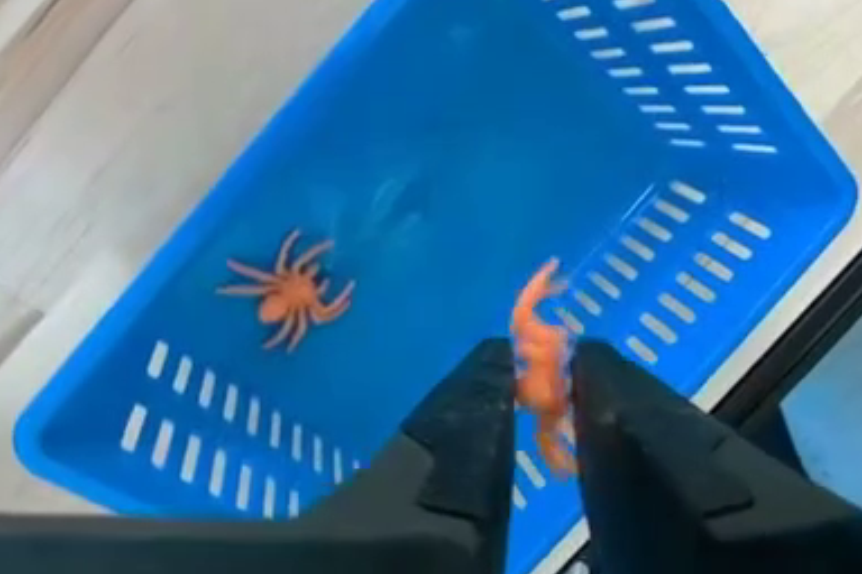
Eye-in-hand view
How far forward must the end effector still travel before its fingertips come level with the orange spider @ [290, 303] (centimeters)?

Approximately 8.0 cm.

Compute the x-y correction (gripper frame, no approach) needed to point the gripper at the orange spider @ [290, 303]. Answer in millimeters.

You'd move 62 mm left and 24 mm down.

